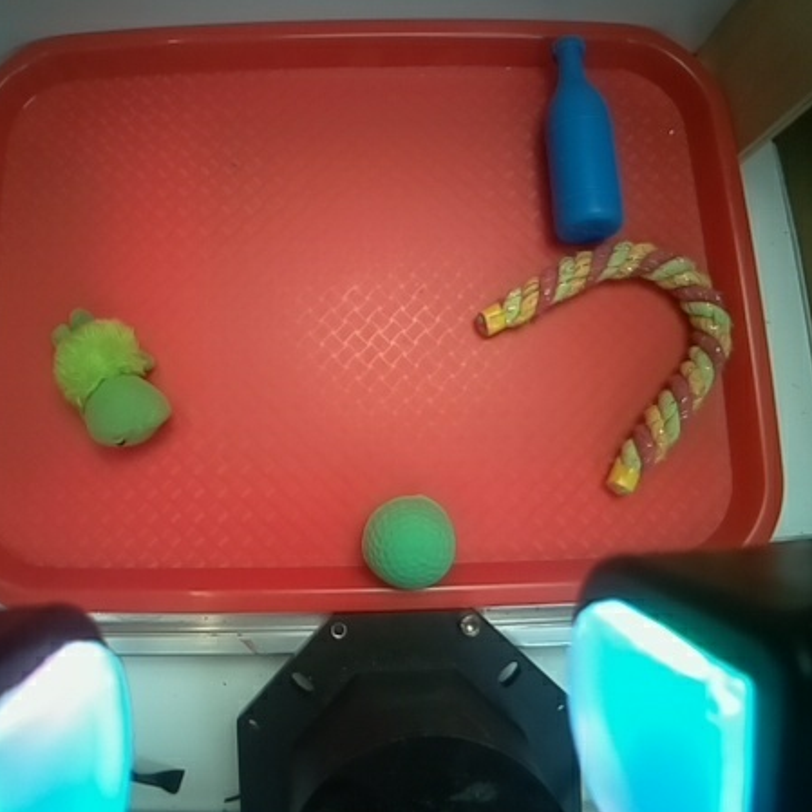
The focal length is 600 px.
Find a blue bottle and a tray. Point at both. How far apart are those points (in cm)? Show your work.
Blue bottle: at (585, 141), depth ≈ 28.3 cm
Tray: at (348, 586), depth ≈ 27.0 cm
Difference across the image ≈ 23.9 cm
Depth difference = 28.3 - 27.0 = 1.3 cm
Straight-line distance = √(difference across the image² + depth difference²) = √(23.9² + 1.3²) = 23.9 cm
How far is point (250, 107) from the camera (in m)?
0.31
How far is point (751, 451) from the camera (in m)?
0.28
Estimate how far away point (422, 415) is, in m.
0.29
